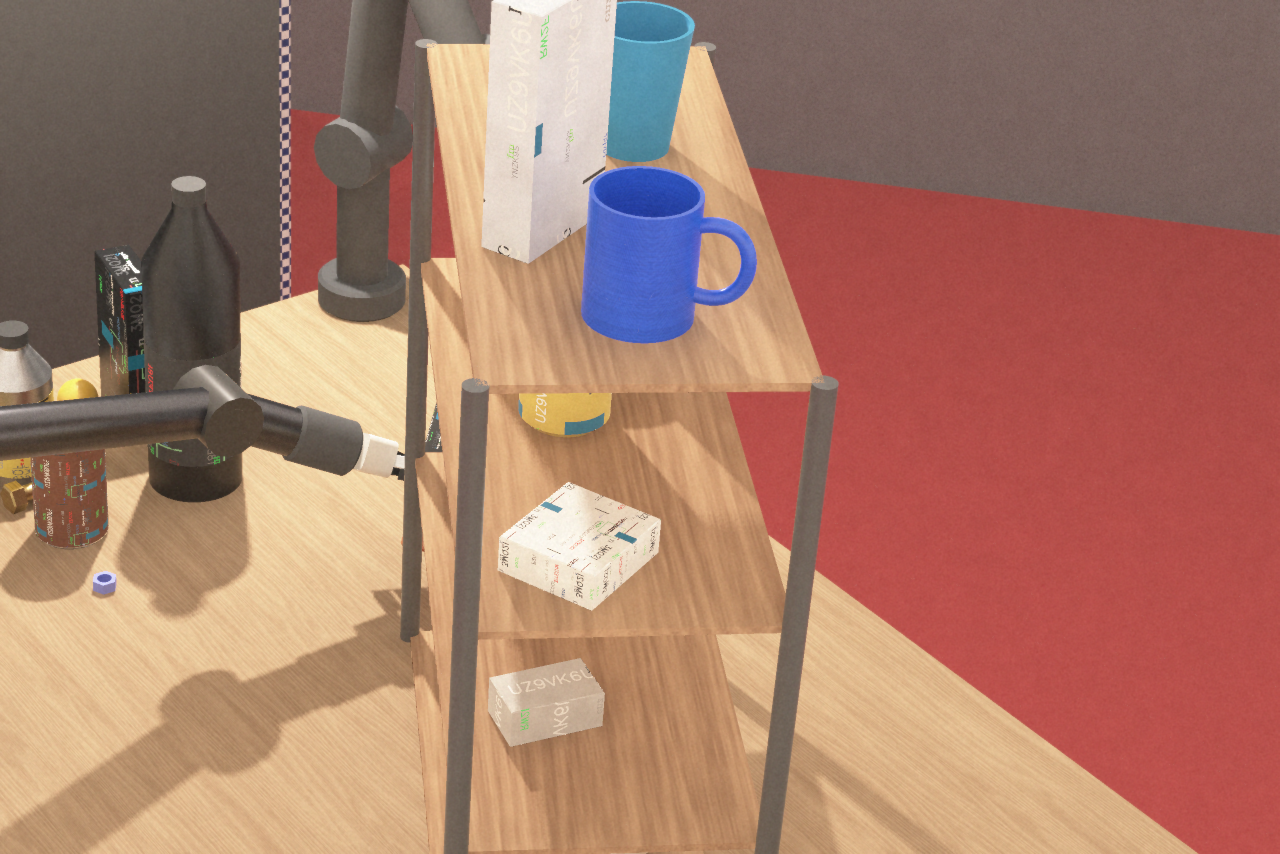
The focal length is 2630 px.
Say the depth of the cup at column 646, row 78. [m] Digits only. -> 1.82
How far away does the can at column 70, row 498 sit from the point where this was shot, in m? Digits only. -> 2.35
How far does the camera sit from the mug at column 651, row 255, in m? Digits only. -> 1.62
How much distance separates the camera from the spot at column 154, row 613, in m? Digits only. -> 2.31
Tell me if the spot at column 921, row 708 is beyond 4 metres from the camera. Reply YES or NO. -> NO
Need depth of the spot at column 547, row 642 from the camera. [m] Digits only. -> 2.00
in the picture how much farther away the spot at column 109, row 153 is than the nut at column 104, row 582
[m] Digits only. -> 0.57
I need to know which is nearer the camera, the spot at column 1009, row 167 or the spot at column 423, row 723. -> spot at column 423, row 723
